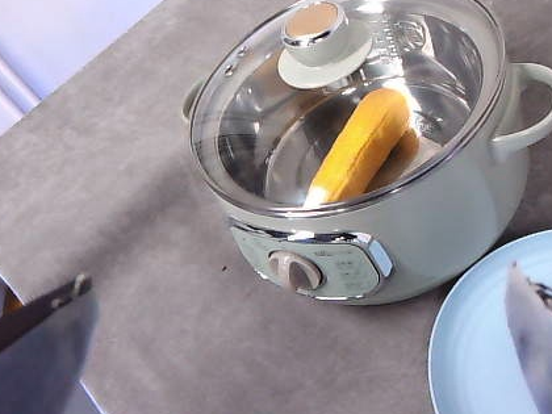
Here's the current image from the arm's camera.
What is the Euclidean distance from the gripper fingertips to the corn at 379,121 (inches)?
It's 13.4 inches.

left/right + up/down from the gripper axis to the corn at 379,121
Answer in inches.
The gripper should go 2.3 inches right and 2.1 inches down.

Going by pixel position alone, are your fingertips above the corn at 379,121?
No.

